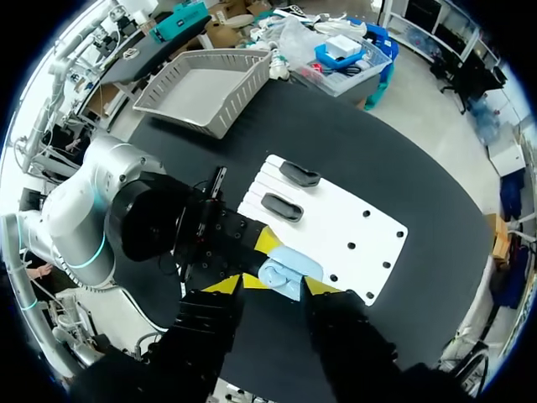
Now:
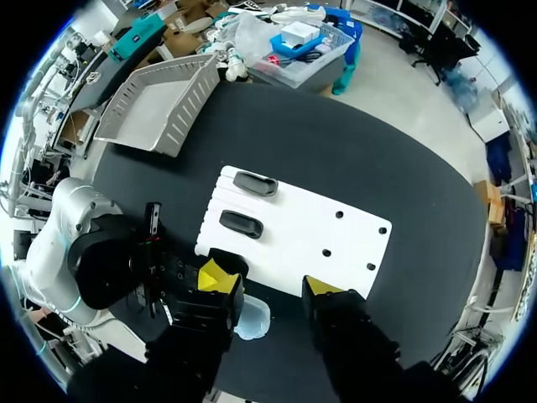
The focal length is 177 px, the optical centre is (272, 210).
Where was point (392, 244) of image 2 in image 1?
[406, 249]
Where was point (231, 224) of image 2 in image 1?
[272, 206]
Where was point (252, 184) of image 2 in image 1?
[296, 174]
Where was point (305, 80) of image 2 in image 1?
[344, 91]
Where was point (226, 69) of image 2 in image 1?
[269, 68]
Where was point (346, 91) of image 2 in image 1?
[376, 107]
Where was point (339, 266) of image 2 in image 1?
[360, 260]
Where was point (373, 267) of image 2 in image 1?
[388, 265]
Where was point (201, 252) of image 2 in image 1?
hidden
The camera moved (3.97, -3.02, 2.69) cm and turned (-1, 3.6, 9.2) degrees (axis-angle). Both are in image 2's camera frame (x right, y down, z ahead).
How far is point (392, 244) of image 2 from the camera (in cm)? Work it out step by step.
Same point in image 1: (406, 249)
Lens distortion: too large to triangulate
Depth by eye ≈ 24.9 cm
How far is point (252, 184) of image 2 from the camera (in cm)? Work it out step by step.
Same point in image 1: (296, 174)
Lens distortion: small
With the camera's turn undone = (296, 174) rotated by (1, -3.6, -9.2) degrees = (279, 169)
Parallax in x = 279 − 252 = 27 px
Pixels from centre = 279 − 272 = 7 px
Depth = (focal length × move right − pixels from centre × move ahead) / parallax = (177 × 3.97 − 7 × 2.69) / 27 = (702.69 − 18.83) / 27 = 683.86 / 27 = 25.3 cm
